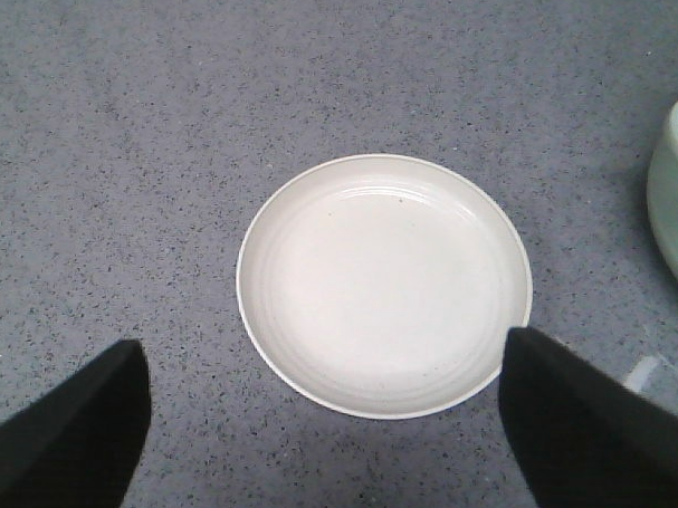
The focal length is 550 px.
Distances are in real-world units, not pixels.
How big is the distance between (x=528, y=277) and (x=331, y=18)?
334 mm

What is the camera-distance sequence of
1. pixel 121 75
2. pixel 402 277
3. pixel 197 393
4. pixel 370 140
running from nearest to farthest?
pixel 197 393 → pixel 402 277 → pixel 370 140 → pixel 121 75

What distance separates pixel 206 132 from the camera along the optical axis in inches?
18.70

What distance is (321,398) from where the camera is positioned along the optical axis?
13.28 inches

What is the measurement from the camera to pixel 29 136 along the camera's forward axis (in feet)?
1.56

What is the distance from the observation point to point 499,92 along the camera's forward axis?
49.4cm

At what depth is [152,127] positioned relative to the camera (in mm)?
479

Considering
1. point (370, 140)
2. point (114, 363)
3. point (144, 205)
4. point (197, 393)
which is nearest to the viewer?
point (114, 363)

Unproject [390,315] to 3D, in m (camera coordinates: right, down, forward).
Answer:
(0.035, 0.042, 0.381)

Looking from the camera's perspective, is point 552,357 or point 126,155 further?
point 126,155

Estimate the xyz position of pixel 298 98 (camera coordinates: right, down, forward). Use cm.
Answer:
(-3.6, -14.0, 49.3)

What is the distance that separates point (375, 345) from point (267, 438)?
0.09 meters

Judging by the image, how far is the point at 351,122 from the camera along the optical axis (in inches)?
18.81

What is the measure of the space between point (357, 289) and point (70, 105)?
31.9cm

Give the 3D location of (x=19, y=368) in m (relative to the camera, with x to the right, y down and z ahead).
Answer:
(-0.216, 0.078, 0.375)

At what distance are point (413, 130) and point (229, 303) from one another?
215mm

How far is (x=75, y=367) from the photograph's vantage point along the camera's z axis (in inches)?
14.77

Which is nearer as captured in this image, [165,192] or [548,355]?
[548,355]

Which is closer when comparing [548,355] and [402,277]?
[548,355]

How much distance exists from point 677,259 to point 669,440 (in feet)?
1.10

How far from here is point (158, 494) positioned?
33.7 centimetres

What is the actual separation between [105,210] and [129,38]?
0.21 m

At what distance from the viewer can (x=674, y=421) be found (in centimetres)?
8.4
